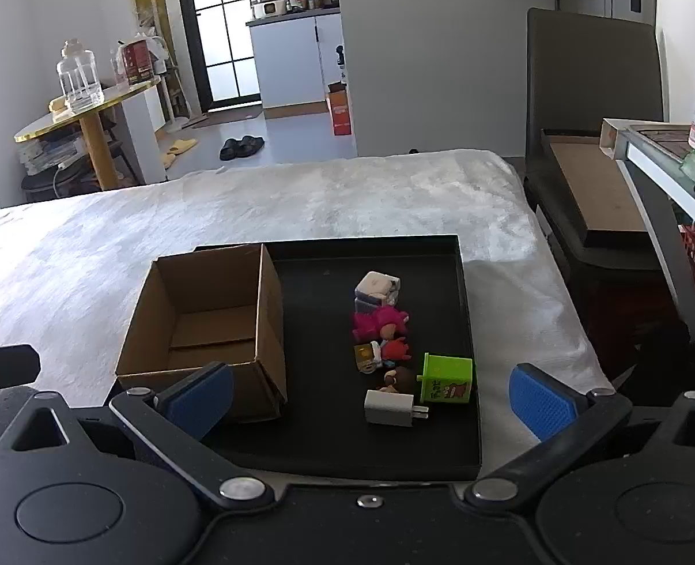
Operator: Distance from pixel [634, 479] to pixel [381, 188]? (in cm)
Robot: 75.4 cm
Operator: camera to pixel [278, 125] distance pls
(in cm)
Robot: 262.6 cm
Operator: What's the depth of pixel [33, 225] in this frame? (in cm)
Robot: 91.6 cm
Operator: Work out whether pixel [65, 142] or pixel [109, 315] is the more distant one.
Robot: pixel [65, 142]
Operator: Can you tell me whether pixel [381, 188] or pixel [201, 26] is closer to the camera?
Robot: pixel [381, 188]
